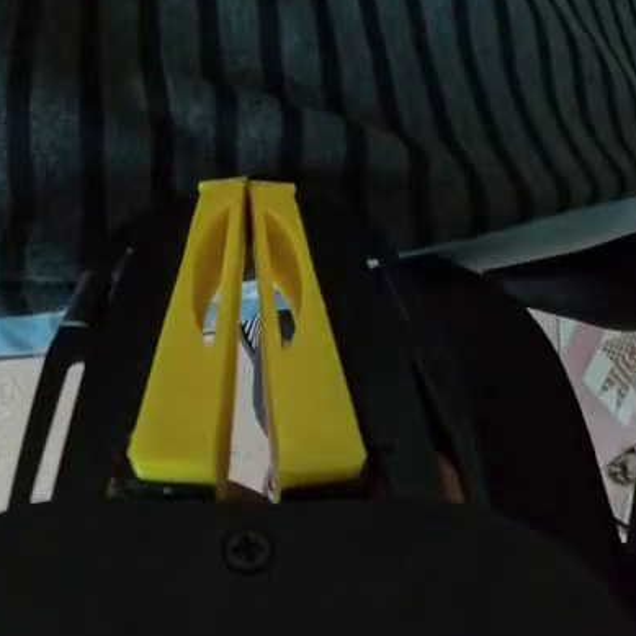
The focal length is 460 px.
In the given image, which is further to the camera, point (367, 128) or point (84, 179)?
point (367, 128)

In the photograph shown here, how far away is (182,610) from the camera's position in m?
0.05

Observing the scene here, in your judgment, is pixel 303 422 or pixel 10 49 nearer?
pixel 303 422

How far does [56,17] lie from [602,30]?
1.326ft

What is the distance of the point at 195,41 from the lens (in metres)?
0.20

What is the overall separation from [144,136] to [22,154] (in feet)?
0.18

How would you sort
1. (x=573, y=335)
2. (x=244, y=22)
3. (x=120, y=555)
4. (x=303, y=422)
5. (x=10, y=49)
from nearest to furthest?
(x=120, y=555) < (x=303, y=422) < (x=10, y=49) < (x=244, y=22) < (x=573, y=335)

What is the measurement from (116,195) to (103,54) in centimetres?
7.2

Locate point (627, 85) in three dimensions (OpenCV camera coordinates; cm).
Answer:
(25.4, -16.4, 29.0)

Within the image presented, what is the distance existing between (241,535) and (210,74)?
211mm

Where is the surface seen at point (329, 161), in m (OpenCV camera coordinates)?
(0.007, -0.075, 0.212)

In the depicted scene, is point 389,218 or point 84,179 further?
point 389,218

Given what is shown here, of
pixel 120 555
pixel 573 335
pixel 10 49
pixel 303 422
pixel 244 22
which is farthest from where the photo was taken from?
pixel 573 335

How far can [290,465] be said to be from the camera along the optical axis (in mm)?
70

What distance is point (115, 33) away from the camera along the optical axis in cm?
17.8

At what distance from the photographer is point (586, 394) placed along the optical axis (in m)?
1.23

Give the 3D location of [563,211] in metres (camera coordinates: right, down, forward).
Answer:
(0.154, -0.058, 0.260)

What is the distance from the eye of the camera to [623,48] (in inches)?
12.01

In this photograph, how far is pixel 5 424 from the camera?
0.77m

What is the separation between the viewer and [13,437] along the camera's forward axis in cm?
78.1

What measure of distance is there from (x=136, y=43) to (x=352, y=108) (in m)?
0.12

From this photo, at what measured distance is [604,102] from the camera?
0.28 metres

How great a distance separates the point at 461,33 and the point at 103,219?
0.761ft
